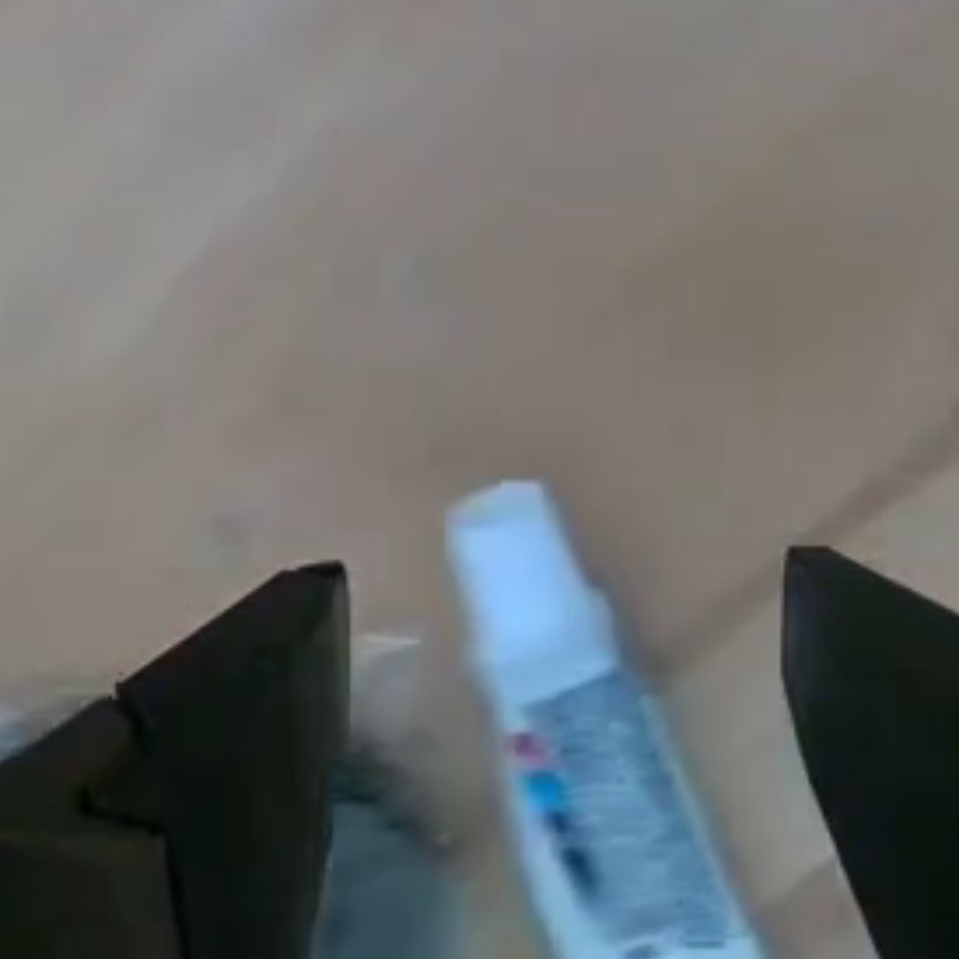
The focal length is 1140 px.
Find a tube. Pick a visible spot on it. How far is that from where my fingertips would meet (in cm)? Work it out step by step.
Where the fingertips would meet: at (558, 587), depth ≈ 11.0 cm
Tube: at (593, 778), depth ≈ 17.3 cm
Ahead = object depth − fingertip depth = 17.3 − 11.0 = 6.3 cm
Right of the fingertips ≈ 1.1 cm
Down from the fingertips ≈ 4.0 cm
Straight-line distance = √(ahead² + right² + down²) = √(6.3² + 1.1² + 4.0²) = 7.5 cm
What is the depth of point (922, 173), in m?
0.160
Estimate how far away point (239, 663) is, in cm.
8.0
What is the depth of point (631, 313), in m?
0.169
